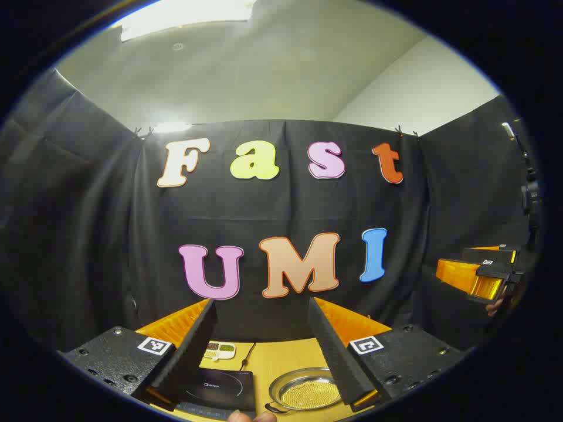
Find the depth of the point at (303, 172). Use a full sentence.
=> Measured from the camera, the point at (303, 172) is 31.3 inches away.
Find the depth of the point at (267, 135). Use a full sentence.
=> Measured from the camera, the point at (267, 135) is 32.9 inches away.
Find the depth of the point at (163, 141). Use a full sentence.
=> Measured from the camera, the point at (163, 141) is 32.3 inches away.
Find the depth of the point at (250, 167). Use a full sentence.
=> Measured from the camera, the point at (250, 167) is 31.0 inches away.
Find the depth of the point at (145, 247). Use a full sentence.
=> Measured from the camera, the point at (145, 247) is 27.3 inches away.
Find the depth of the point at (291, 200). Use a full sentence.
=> Measured from the camera, the point at (291, 200) is 30.2 inches away.
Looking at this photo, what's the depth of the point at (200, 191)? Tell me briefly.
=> The scene depth at the point at (200, 191) is 29.8 inches.
